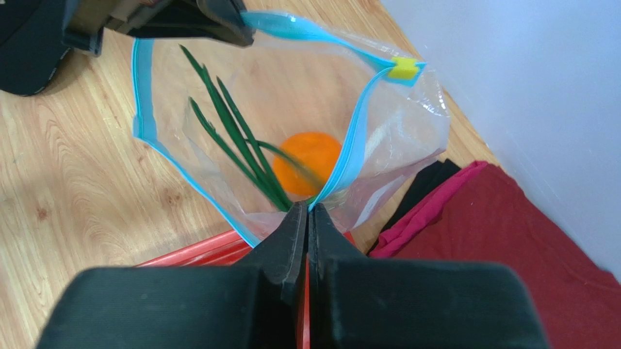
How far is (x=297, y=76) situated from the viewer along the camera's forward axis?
47.8 cm

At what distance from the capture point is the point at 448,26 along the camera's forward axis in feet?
1.38

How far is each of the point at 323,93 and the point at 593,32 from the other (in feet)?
0.99

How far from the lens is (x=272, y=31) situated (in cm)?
19.0

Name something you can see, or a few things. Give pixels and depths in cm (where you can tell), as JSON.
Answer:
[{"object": "dark red cloth", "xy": [510, 240], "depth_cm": 38.4}, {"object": "clear floppy plastic bag", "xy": [408, 131]}, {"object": "small yellow slider", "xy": [403, 69]}]

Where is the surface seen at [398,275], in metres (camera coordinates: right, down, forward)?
(0.010, 0.011, 0.033)

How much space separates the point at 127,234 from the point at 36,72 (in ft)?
0.88

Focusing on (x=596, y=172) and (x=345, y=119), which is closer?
(x=596, y=172)

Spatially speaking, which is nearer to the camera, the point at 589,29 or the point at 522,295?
the point at 522,295

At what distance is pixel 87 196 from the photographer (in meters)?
0.42

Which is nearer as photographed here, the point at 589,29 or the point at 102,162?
the point at 589,29

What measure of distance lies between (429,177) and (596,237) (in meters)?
0.20

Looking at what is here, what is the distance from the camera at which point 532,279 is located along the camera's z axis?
1.229 feet

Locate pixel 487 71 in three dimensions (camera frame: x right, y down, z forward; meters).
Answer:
(0.233, -0.132, 0.398)

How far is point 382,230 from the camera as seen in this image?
424 mm

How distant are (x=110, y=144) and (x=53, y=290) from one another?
200 millimetres

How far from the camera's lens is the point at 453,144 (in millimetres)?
459

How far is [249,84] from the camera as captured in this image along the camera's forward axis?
47.2 cm
